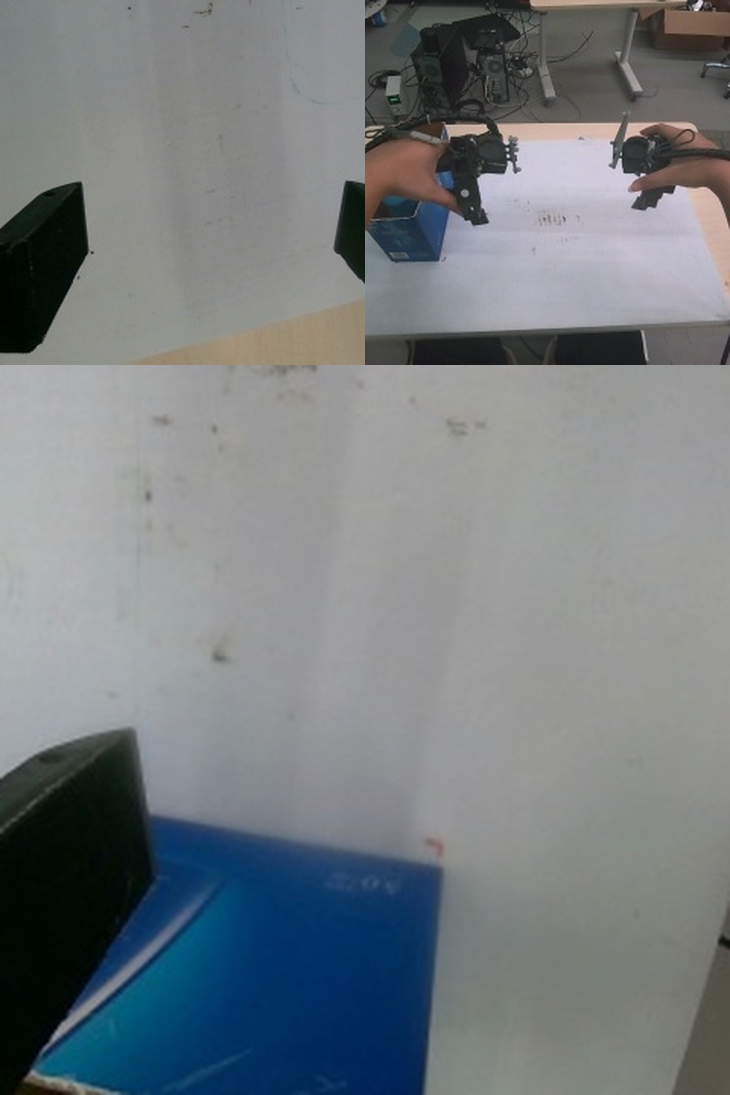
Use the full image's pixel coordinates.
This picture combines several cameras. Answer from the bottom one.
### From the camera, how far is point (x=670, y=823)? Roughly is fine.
That's 12 in.

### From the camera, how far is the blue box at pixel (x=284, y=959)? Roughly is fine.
That's 9 in.

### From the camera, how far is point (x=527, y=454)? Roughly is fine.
That's 11 in.

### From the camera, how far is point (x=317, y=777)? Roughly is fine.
That's 13 in.

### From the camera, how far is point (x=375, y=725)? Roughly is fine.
That's 12 in.

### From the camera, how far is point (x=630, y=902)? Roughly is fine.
That's 12 in.

